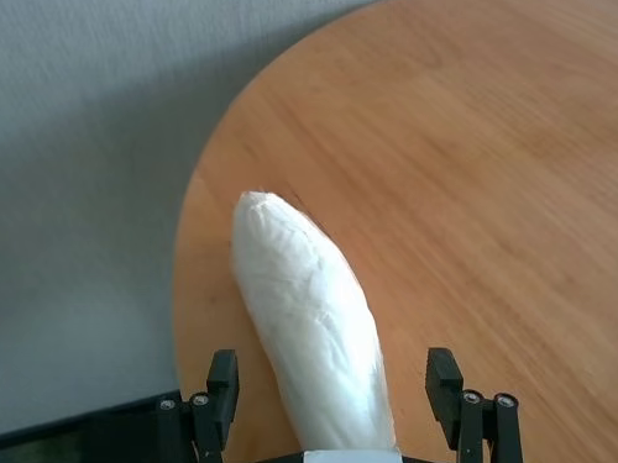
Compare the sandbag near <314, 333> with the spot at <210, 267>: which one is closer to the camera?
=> sandbag near <314, 333>
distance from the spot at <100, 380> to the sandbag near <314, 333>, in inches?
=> 31.0
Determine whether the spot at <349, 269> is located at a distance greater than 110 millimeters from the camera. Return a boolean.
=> True
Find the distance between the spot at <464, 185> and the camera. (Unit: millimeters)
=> 280
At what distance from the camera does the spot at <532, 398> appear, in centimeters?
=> 20.1
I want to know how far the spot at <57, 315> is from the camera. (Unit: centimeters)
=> 66.6
